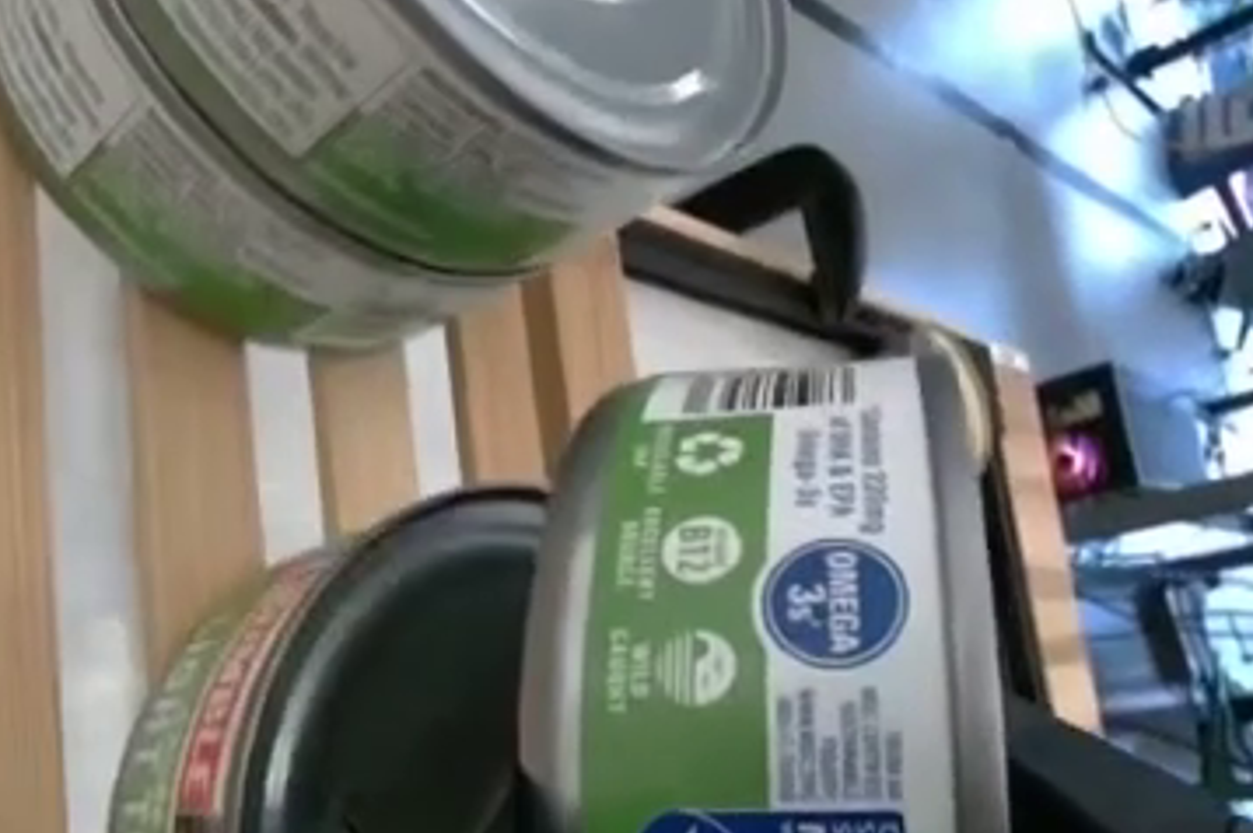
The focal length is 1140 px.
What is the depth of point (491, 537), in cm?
13.7
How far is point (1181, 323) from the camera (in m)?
4.033
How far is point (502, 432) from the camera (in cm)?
18.9
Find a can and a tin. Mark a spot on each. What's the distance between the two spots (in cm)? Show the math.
Can: pixel (477, 61), depth: about 10.7 cm
Tin: pixel (208, 236), depth: about 13.2 cm
Offset in the image plane: about 3.6 cm
Depth offset = 13.2 - 10.7 = 2.5 cm
Total distance = sqrt(offset in the image plane^2 + depth offset^2) = sqrt(3.6^2 + 2.5^2) = 4.4 cm
